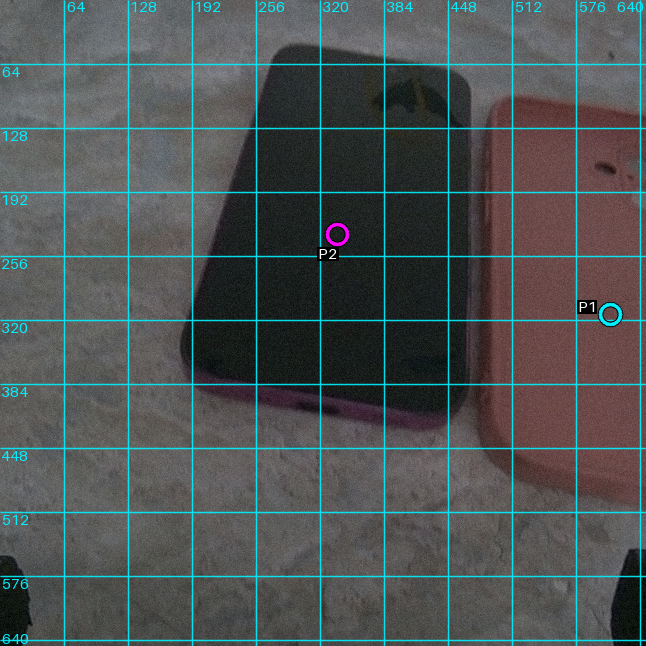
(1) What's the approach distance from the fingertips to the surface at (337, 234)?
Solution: 0.100 m
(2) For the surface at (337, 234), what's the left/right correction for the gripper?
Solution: 0.005 m right
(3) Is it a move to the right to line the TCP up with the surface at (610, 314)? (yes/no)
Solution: yes
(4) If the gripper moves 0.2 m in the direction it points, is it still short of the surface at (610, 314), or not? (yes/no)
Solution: no
